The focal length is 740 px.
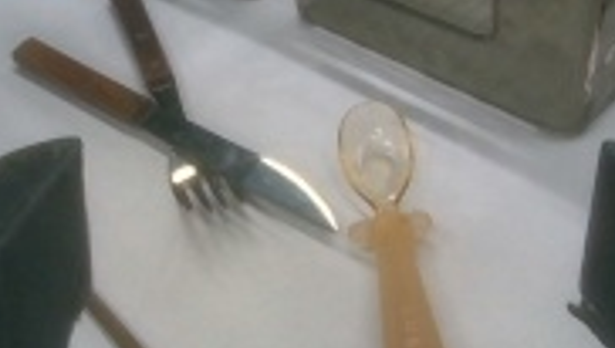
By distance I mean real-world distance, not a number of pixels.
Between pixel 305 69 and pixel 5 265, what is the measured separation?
0.262m

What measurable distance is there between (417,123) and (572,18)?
74 millimetres

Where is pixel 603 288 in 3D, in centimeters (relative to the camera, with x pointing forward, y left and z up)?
(9.6, -3.7, -1.4)

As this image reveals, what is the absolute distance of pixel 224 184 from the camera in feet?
0.906

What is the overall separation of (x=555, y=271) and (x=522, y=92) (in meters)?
0.072

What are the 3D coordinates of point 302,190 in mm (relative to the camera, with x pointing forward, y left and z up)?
(269, 2, -6)

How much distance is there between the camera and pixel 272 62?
33.3 cm

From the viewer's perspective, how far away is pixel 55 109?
328 mm

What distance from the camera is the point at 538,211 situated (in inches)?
9.95

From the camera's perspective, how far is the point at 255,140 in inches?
11.65

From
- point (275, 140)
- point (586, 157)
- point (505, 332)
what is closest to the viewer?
point (505, 332)

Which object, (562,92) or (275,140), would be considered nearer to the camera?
(562,92)

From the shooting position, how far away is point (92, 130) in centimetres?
31.4

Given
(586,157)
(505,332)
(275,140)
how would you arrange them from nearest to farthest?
1. (505,332)
2. (586,157)
3. (275,140)

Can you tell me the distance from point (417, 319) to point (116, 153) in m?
0.150

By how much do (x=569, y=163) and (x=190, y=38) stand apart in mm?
187

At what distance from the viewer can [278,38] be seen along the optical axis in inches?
13.65

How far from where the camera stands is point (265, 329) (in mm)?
232

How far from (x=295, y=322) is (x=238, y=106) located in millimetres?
113

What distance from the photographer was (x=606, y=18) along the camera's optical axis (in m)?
0.243

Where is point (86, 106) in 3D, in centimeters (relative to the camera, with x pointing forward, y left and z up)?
(32.6, 10.0, 3.1)

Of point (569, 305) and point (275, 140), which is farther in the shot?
point (275, 140)
